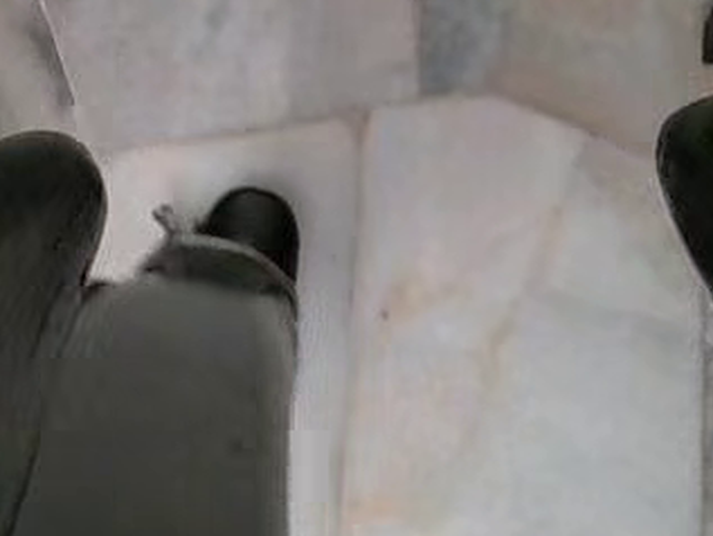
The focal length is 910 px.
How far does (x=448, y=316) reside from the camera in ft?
2.116

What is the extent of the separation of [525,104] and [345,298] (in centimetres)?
18.0

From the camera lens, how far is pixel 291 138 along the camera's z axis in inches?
24.54

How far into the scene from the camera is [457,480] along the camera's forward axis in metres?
0.663

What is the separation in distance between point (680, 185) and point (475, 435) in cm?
57.2

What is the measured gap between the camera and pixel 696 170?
0.099 meters

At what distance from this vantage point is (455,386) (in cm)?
65.2

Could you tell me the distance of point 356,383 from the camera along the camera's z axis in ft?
2.139

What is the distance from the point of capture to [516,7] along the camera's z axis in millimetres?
616

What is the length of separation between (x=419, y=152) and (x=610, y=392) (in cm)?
20.9

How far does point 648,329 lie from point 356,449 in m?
0.215

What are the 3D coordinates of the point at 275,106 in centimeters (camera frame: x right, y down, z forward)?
(-5.6, -11.1, 62.0)

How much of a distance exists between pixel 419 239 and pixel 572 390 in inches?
5.74

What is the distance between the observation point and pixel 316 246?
0.635m

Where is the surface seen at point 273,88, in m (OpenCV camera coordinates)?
(-0.057, -0.123, 0.619)

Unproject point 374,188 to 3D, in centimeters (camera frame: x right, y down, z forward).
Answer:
(1.2, -5.5, 63.0)

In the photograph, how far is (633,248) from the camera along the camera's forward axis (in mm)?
639

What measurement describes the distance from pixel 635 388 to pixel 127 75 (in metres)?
0.408
